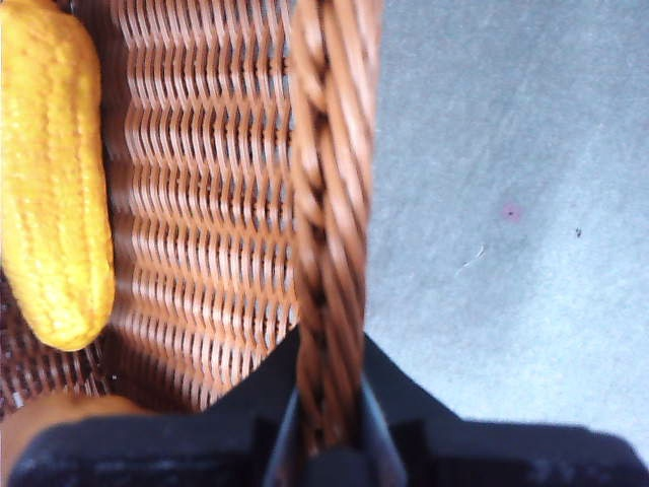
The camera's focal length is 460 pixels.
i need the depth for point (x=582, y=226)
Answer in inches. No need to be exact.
10 inches

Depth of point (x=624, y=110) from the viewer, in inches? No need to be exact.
10 inches

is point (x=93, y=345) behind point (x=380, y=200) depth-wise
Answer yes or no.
no

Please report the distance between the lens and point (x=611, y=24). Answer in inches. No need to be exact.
10 inches

